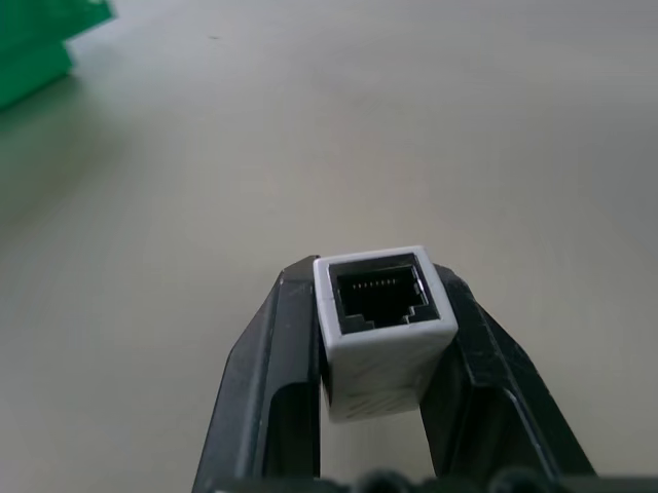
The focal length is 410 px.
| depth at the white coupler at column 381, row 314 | 7.4 cm |
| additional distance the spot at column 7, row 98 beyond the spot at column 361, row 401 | 8.7 cm |
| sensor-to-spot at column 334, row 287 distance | 6.8 cm |
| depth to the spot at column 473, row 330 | 6.9 cm |
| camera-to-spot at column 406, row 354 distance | 6.7 cm |
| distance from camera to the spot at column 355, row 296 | 7.2 cm |
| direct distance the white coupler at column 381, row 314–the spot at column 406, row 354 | 1.0 cm |
